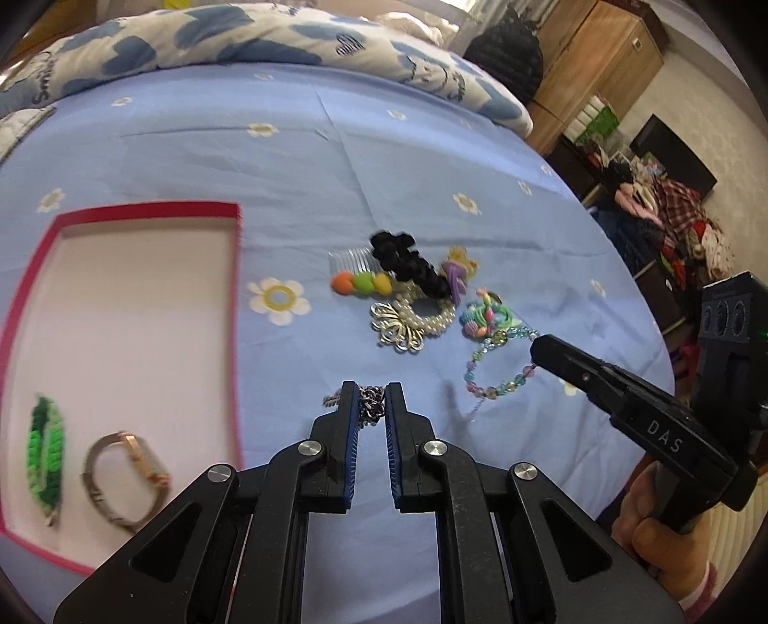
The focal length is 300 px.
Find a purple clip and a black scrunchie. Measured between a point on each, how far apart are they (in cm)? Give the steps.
Purple clip: pixel (456, 278), depth ≈ 25.4 cm
Black scrunchie: pixel (408, 261), depth ≈ 25.3 cm
Offset across the image ≈ 4.5 cm
Depth offset = 25.4 - 25.3 = 0.1 cm
Total distance = √(offset across the image² + depth offset²) = √(4.5² + 0.1²) = 4.5 cm
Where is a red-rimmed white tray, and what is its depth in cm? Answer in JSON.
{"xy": [235, 307], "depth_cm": 19.8}
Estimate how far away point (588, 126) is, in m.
1.286
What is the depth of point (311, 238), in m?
0.272
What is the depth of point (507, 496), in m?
0.063
